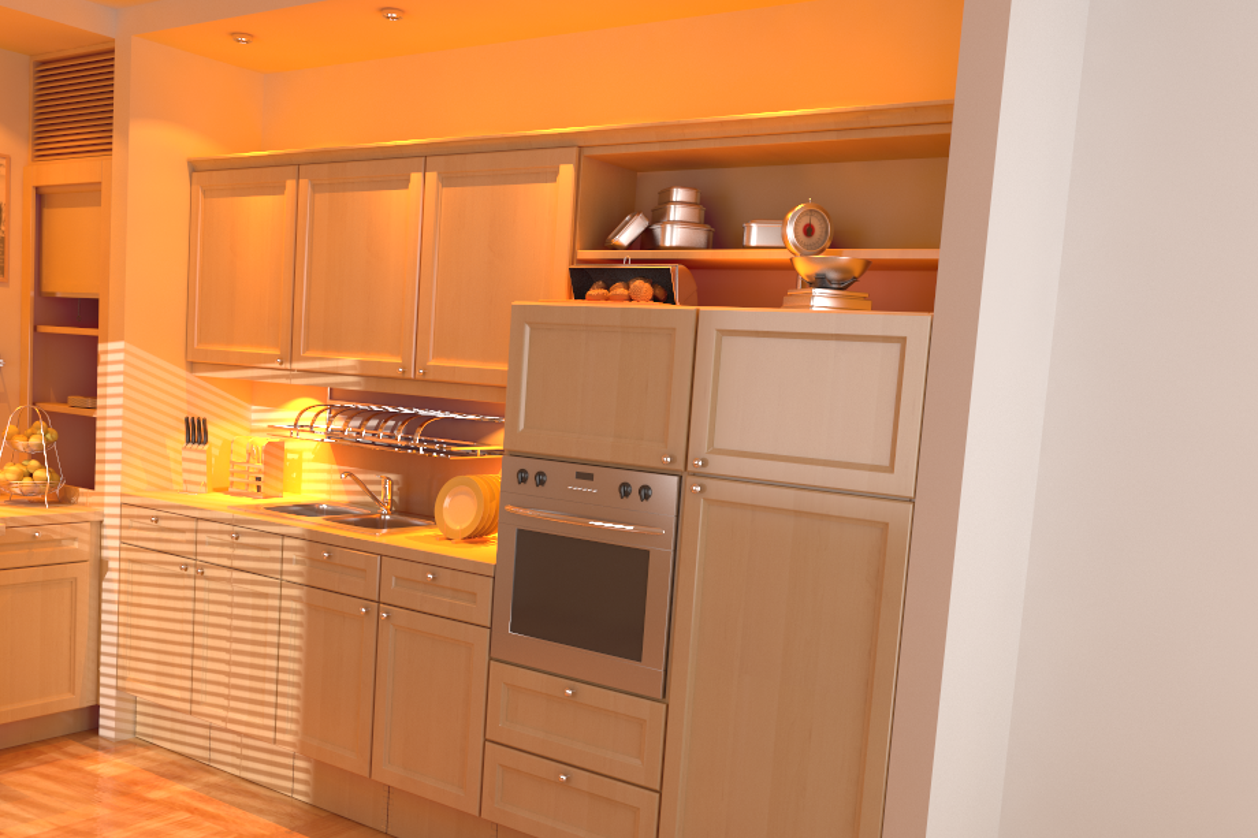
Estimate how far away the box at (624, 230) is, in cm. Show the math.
Edge pixels: (610, 248), (644, 214)
True size ~ 14.4 cm
Apparent size = sqrt((644 - 610)**2 + (248 - 214)**2) = 48 px
Focal length ~ 1210 px
Distance = focal length * true size / apparent size = 1210 * 14.4 / 48 = 363.0 cm
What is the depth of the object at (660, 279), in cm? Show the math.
Edge pixels: (570, 279), (696, 285)
True size ~ 35.3 cm
Apparent size = sqrt((696 - 570)**2 + (285 - 279)**2) = 126 px
Distance = focal length * true size / apparent size = 1210 * 35.3 / 126 = 339.0 cm
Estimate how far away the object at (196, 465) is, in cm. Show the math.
Edge pixels: (196, 444), (196, 493)
True size ~ 18.8 cm
Apparent size = 493 - 444 = 49 px
Distance = focal length * true size / apparent size = 1210 * 18.8 / 49 = 464.2 cm
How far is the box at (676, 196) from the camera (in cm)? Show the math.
Edge pixels: (658, 195), (700, 195)
True size ~ 12.2 cm
Apparent size = 700 - 658 = 42 px
Distance = focal length * true size / apparent size = 1210 * 12.2 / 42 = 351.5 cm
